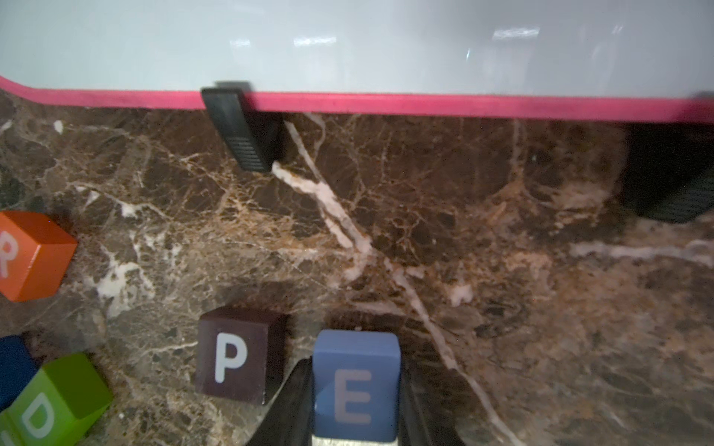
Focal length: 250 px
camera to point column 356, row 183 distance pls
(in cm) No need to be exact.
approx. 10 centimetres
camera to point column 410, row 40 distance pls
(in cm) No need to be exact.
approx. 6 centimetres
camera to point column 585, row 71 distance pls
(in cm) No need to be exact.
approx. 6 centimetres
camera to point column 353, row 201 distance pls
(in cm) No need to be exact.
approx. 10 centimetres
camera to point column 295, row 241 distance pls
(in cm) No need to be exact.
approx. 11 centimetres
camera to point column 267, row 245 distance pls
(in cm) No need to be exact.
approx. 11 centimetres
